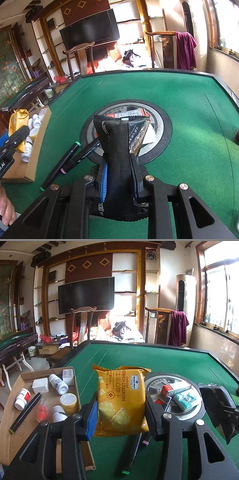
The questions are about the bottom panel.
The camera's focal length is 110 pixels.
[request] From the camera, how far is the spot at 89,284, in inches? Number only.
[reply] 70.0
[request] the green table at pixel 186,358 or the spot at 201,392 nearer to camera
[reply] spot at 201,392
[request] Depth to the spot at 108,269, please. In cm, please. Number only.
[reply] 170.1
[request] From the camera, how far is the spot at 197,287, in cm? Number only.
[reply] 137.0
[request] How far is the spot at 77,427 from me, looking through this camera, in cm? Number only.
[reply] 6.6
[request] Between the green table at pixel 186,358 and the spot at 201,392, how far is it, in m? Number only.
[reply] 0.420
